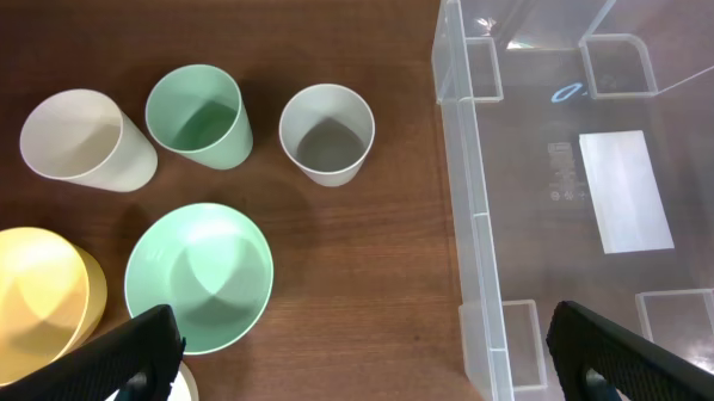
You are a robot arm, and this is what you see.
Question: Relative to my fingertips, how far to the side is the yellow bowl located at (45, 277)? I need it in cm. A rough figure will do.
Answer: left: 30

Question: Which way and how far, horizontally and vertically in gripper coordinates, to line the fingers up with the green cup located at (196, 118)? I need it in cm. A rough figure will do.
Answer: left: 17 and down: 3

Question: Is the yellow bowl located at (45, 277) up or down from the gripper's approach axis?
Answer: down

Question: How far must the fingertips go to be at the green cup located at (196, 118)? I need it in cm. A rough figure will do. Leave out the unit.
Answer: 34

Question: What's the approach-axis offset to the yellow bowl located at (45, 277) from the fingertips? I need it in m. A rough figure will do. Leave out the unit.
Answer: 0.21

